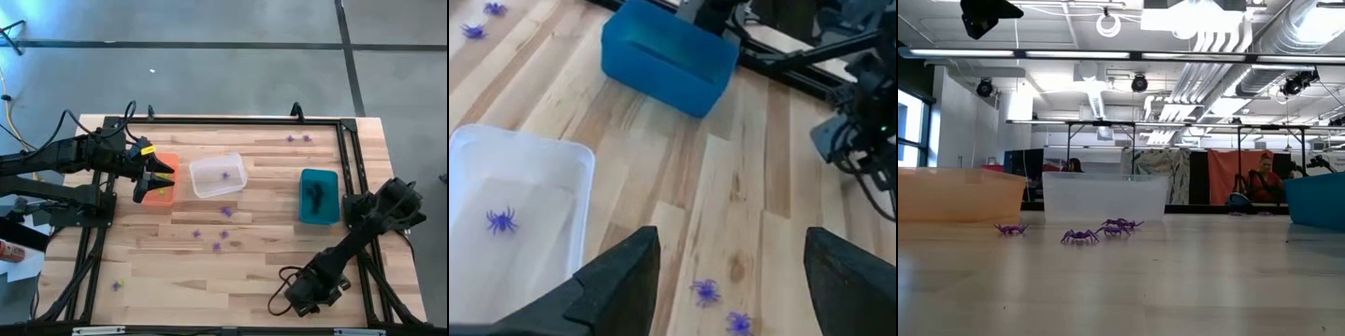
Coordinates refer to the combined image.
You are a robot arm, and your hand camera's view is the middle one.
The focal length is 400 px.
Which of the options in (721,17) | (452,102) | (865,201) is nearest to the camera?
(452,102)

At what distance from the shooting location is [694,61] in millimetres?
636

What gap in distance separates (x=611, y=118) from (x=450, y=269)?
260mm

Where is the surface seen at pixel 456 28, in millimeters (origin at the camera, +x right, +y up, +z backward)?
(-284, 183, -547)

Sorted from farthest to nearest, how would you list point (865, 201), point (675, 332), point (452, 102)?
point (865, 201) > point (452, 102) > point (675, 332)

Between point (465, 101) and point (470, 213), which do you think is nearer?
point (470, 213)

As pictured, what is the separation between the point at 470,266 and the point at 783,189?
0.387m

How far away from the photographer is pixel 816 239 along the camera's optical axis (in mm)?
95

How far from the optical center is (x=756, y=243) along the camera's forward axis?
0.476 m

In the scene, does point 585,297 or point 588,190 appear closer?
point 585,297

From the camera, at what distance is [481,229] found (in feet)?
1.264

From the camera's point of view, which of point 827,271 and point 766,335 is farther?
point 766,335

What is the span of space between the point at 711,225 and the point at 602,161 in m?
0.151

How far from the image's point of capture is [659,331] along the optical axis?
0.376 m

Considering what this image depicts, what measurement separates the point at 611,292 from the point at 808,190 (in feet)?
1.764

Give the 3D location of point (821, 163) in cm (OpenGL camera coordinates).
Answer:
(23.7, 0.7, -61.2)

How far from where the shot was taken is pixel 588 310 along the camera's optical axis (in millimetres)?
63

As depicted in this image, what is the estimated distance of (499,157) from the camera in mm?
409

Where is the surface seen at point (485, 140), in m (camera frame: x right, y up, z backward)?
(-0.176, 0.026, -0.388)

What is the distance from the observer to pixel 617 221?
17.27 inches

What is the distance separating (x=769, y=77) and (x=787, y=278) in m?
0.397

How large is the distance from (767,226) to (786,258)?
0.151 ft

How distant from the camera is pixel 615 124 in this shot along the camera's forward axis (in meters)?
0.527
